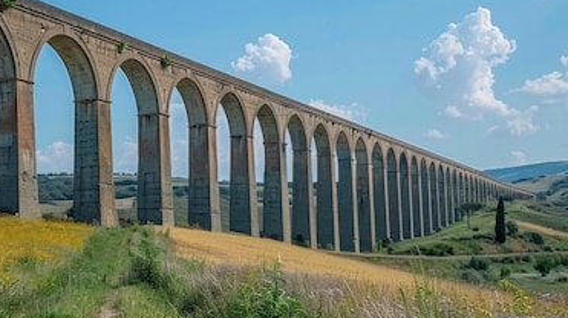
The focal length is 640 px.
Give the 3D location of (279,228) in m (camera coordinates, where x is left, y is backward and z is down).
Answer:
(0.30, -40.05, 4.34)

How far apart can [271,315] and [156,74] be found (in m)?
26.2

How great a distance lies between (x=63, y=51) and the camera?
2639cm

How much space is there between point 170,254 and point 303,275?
325 inches

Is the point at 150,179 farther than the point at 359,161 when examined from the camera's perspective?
No

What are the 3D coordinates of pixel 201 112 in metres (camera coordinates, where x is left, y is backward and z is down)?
(4.38, -33.93, -2.47)

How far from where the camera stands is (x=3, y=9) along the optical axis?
22.2 m

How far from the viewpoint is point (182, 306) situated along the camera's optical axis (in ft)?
30.1

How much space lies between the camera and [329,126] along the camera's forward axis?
161ft

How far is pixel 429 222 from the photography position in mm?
75669

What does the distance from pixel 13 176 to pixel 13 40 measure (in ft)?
16.1

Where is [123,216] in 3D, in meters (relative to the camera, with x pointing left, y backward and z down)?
(8.95, -35.28, 3.19)

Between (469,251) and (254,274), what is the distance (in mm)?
44571

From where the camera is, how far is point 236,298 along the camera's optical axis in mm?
7164

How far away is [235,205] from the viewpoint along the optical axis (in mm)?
37230

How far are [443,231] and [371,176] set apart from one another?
20821mm

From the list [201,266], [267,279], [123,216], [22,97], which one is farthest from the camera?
[123,216]

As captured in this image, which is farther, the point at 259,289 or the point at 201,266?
the point at 201,266

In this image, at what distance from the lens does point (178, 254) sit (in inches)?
671

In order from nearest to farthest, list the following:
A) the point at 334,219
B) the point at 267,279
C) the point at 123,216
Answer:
the point at 267,279 < the point at 123,216 < the point at 334,219

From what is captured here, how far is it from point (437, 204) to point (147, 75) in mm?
57184

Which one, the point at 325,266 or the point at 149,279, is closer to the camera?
the point at 149,279

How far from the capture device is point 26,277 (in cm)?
980
